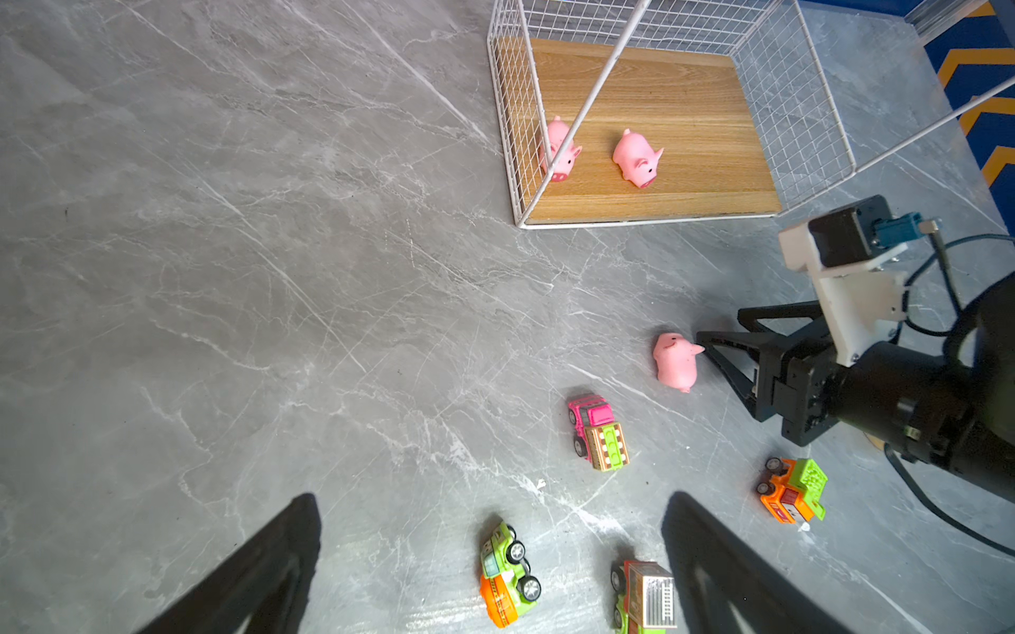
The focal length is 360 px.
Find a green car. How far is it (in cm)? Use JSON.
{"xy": [509, 586], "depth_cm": 23.3}
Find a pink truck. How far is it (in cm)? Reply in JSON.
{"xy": [600, 447], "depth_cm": 26.0}
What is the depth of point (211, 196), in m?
0.275
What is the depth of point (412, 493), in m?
0.257
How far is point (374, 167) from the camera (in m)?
0.309
